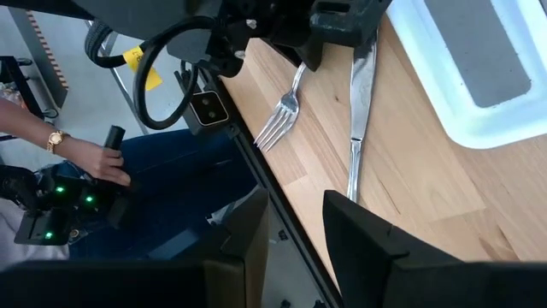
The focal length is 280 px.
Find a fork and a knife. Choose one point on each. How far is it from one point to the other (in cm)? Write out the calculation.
Fork: pixel (278, 120), depth ≈ 32.1 cm
Knife: pixel (359, 120), depth ≈ 26.1 cm
Gap across the image ≈ 7.6 cm
Depth gap = 32.1 − 26.1 = 6.0 cm
Distance = √(gap across the image² + depth gap²) = √(7.6² + 6.0²) = 9.7 cm
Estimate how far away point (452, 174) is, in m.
0.229
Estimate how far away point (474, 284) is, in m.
0.037
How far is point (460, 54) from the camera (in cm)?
20.0
